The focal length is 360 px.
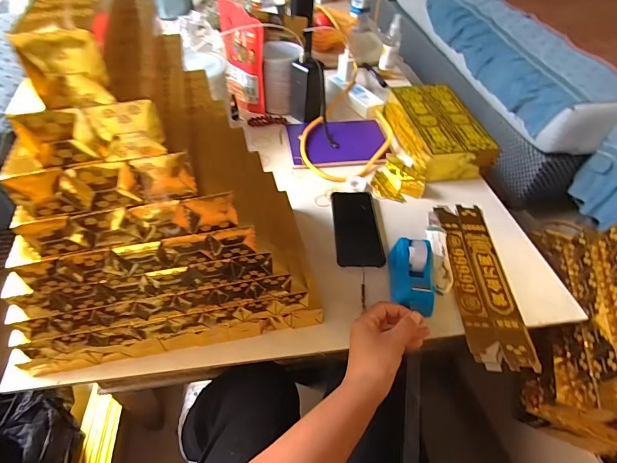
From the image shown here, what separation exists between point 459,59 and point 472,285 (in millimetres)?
1349

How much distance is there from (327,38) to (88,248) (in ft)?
3.212

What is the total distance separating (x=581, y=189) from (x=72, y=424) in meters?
1.588

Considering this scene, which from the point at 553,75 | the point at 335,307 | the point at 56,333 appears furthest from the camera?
the point at 553,75

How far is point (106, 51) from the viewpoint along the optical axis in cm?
34.2

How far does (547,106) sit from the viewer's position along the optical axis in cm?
118.7

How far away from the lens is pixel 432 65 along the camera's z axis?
5.814ft

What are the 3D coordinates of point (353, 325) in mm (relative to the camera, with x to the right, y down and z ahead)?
(55, 121, 465)

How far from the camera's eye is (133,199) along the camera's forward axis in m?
0.275

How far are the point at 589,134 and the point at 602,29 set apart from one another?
0.529m

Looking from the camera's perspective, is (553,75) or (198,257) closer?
(198,257)

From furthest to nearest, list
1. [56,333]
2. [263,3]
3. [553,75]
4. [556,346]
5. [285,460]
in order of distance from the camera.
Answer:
[553,75], [263,3], [556,346], [56,333], [285,460]

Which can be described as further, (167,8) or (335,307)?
(167,8)

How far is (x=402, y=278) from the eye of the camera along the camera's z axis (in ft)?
1.748

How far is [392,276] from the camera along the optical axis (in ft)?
1.824

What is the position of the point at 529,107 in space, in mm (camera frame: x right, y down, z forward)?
(711, -401, 1239)

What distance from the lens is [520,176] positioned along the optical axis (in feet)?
4.410

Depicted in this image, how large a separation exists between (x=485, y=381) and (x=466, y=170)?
0.404 m

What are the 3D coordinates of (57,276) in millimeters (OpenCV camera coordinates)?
(-233, 42, 313)

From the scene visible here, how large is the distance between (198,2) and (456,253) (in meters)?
1.301

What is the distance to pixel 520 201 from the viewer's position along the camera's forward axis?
54.59 inches

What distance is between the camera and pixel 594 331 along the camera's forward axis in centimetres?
54.2

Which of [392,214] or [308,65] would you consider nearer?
[392,214]
